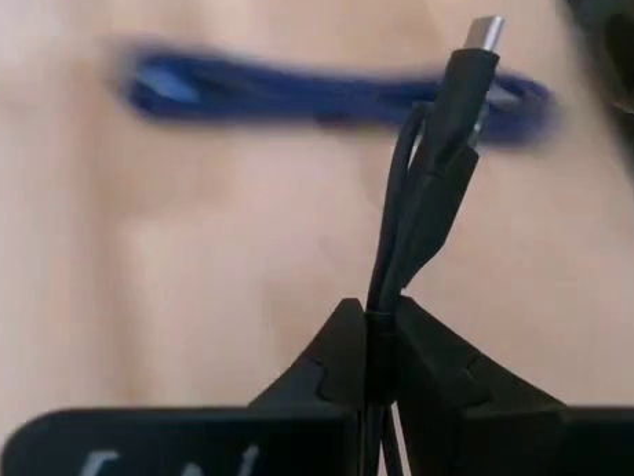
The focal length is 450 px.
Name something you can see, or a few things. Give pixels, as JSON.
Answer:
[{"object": "black USB cable", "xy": [425, 199]}]

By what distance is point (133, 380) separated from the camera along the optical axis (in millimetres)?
159

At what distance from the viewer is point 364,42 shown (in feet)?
0.627

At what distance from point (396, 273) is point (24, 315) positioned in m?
0.140

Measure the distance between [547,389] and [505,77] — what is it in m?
0.126

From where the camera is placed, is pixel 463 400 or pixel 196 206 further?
pixel 196 206

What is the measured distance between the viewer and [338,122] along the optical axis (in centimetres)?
18.2

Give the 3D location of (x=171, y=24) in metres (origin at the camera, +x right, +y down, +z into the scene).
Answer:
(-0.061, -0.091, 0.192)

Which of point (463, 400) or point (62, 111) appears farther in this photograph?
point (62, 111)

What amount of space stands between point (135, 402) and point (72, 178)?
8.8cm

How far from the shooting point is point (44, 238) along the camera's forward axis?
170 mm

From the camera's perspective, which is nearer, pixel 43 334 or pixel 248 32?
pixel 43 334

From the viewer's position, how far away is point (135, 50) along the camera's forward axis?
0.188 m

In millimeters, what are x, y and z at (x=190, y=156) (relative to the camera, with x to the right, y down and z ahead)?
(-49, -32, 178)

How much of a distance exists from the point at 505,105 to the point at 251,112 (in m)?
0.104

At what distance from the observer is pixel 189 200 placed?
174 millimetres

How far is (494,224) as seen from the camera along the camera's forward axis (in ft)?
0.568

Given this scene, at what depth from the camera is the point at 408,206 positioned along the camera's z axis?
0.332ft
